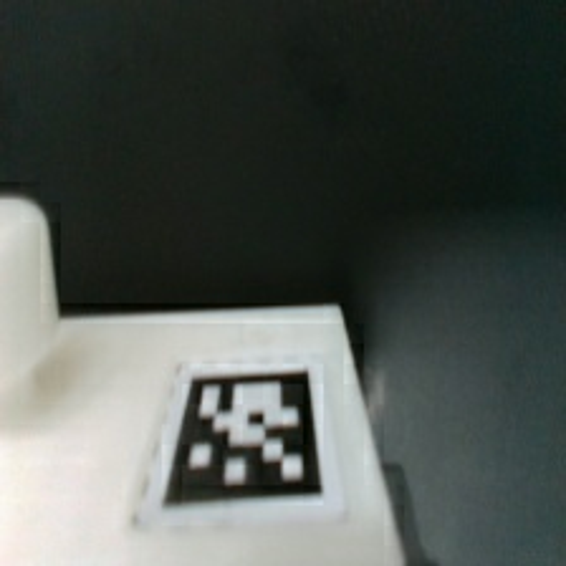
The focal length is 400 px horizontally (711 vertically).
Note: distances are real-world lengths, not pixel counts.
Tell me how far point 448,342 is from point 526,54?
1.49 inches

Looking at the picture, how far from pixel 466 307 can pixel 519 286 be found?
0.039 ft

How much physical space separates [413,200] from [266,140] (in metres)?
0.033

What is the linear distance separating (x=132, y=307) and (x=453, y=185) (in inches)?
2.86

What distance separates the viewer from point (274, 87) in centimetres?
8.2

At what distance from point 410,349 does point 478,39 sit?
0.040 meters

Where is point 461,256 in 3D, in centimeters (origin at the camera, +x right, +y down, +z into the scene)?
(3.9, -0.3, 8.9)

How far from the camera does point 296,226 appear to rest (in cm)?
8.8

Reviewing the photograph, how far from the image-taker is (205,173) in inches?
3.36

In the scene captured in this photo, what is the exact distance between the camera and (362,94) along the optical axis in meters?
0.083

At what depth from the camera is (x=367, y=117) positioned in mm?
83

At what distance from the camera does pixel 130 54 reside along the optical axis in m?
0.081

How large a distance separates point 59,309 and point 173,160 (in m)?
0.033

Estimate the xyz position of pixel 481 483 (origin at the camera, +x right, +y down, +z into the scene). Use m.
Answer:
(0.049, 0.029, 0.100)

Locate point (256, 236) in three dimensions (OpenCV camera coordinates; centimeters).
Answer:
(-0.7, -0.5, 8.8)

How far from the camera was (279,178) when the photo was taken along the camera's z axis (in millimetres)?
86

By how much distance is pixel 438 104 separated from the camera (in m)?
0.083

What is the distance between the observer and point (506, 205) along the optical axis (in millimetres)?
87
